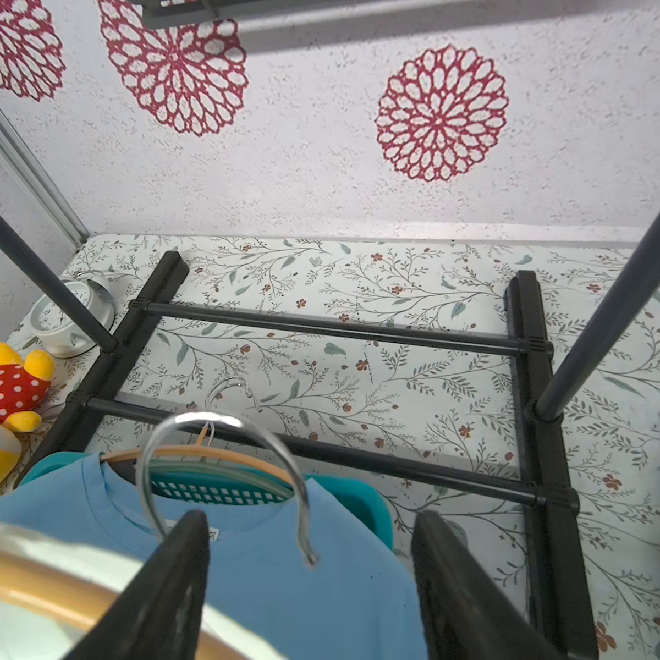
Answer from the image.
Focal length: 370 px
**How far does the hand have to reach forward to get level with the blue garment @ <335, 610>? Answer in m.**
approx. 0.075 m

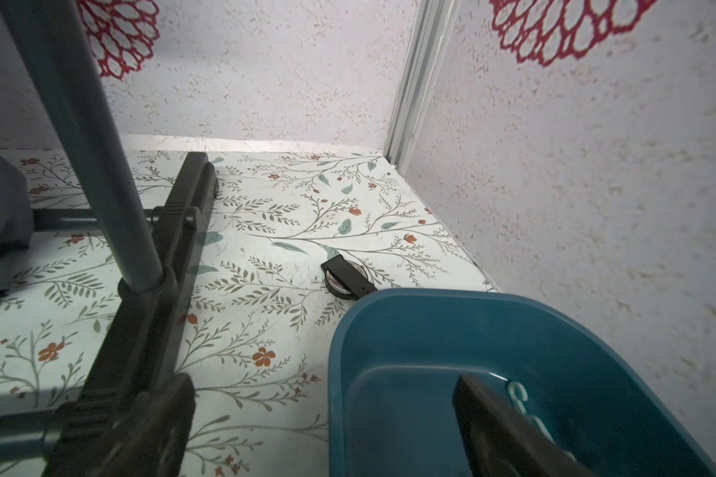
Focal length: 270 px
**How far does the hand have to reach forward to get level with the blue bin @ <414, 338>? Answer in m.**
approx. 0.075 m

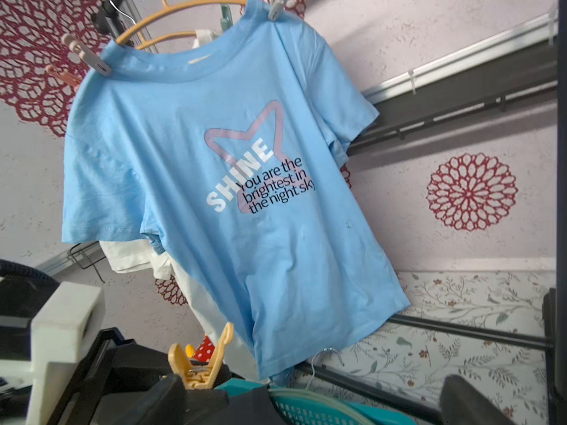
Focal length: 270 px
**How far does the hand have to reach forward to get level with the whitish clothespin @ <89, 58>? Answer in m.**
approx. 0.323 m

